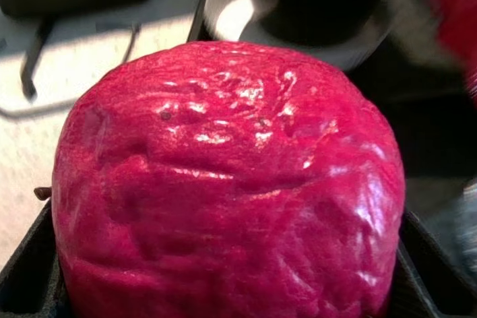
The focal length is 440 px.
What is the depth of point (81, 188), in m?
0.076
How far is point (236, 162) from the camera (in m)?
0.068
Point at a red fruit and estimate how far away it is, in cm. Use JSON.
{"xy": [228, 172], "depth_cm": 6.8}
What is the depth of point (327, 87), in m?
0.080
